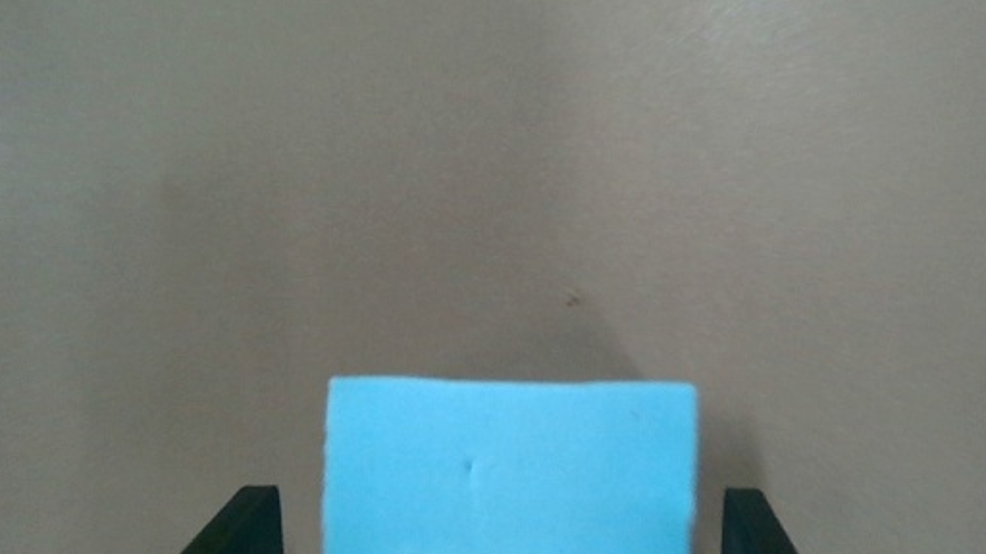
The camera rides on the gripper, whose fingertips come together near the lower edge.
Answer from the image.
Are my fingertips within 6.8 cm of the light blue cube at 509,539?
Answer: Yep.
